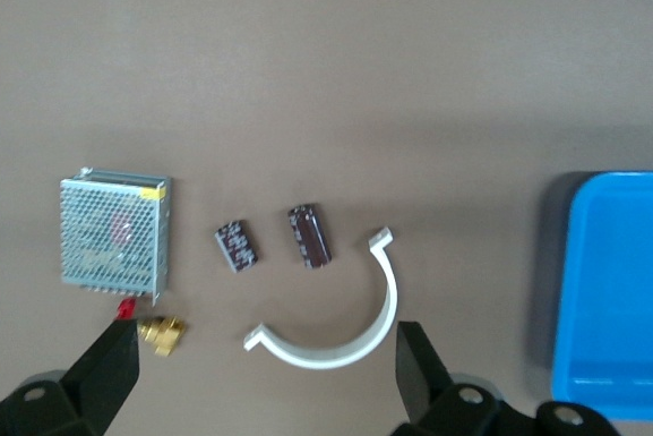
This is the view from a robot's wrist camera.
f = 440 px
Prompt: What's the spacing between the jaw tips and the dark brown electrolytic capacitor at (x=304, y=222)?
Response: 11.1 inches

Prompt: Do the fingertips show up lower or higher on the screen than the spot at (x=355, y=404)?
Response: higher

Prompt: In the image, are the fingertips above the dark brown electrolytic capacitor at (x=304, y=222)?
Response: no

